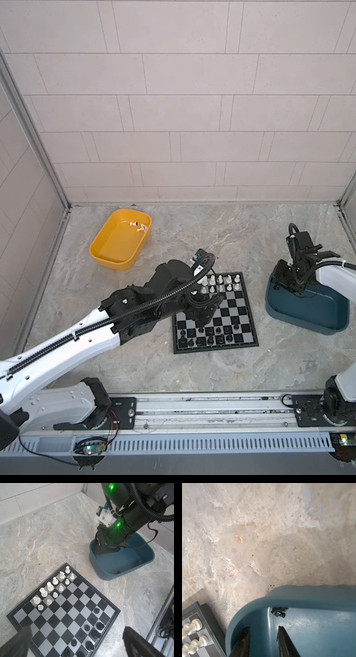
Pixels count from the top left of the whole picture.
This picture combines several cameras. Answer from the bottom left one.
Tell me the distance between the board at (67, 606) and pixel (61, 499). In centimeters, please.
About 64.1 cm.
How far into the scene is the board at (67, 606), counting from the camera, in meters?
0.300 m from the camera.
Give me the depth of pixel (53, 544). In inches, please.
Looks like 17.0 in.
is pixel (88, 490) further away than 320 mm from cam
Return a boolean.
True
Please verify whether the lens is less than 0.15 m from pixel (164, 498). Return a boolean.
False
